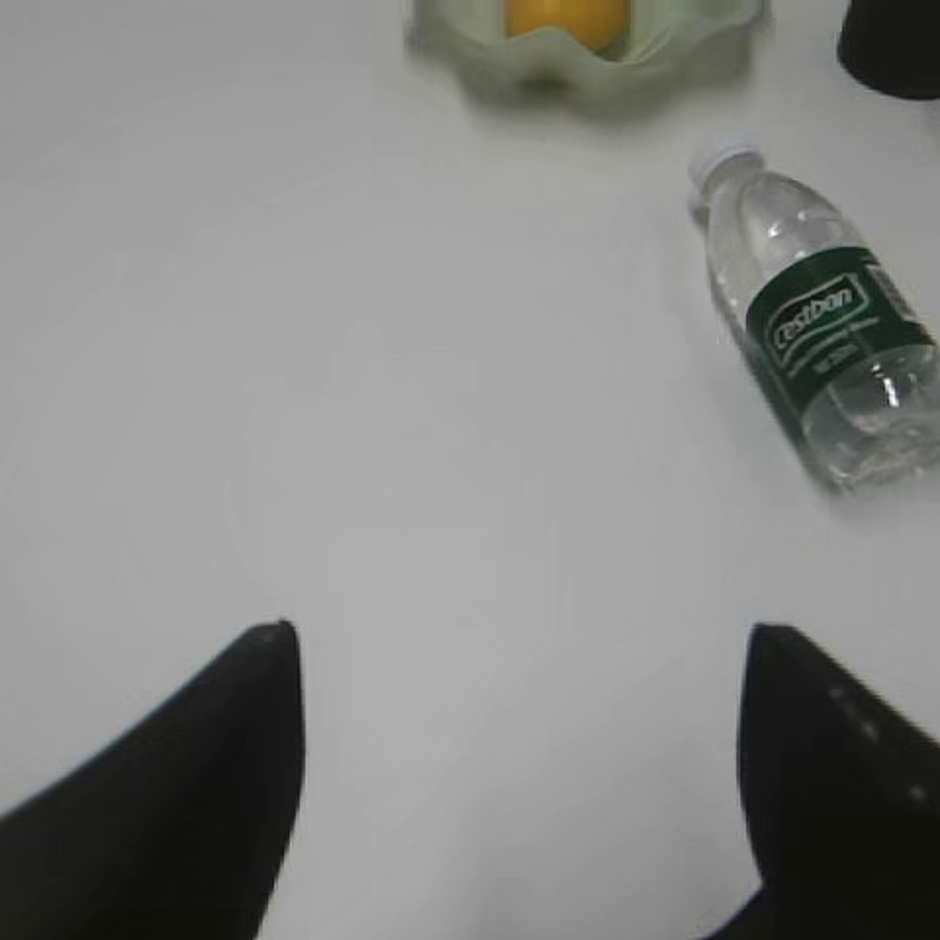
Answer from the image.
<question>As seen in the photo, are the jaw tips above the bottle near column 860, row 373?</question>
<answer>No.</answer>
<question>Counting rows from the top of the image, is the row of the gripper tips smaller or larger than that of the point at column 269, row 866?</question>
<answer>The row number is smaller for the gripper tips.</answer>
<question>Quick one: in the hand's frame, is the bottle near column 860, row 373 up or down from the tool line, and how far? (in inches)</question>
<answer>Move 1.4 in down.</answer>
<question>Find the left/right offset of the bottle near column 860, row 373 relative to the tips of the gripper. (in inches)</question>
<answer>5.3 in right, more or less.</answer>
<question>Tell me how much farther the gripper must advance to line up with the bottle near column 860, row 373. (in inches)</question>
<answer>Approximately 9.9 in.</answer>
